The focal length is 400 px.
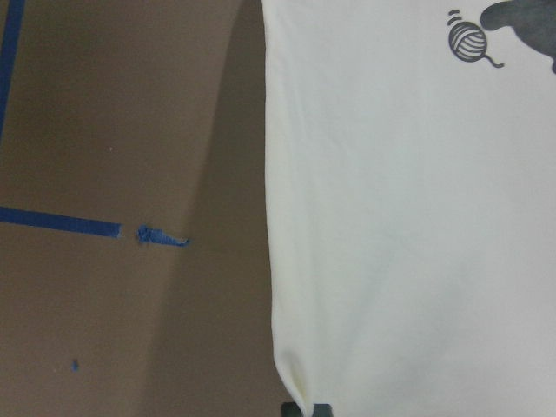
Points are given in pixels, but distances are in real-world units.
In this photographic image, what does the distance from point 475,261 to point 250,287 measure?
0.160 metres

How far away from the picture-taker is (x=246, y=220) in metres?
0.286

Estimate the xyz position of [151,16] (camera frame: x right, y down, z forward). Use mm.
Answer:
(-88, -136, 281)

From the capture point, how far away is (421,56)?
28.8 centimetres

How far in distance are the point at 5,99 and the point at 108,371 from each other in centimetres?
19.8

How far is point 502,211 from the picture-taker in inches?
11.50

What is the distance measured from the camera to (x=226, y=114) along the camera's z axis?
0.936ft

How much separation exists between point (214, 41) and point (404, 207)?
177 mm

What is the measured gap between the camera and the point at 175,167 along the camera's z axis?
0.926 feet

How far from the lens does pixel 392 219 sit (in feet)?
0.921

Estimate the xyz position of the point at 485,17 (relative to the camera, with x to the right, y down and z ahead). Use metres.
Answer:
(0.150, -0.141, 0.293)

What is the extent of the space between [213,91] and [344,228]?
0.132m

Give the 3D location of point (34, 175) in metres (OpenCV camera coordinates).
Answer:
(-0.166, -0.024, 0.274)

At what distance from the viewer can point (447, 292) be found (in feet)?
0.923

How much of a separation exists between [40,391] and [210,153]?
20.1 cm

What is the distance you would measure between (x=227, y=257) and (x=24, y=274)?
13.7 centimetres

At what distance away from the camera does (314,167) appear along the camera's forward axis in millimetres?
274

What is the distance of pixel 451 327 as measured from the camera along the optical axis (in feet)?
0.922
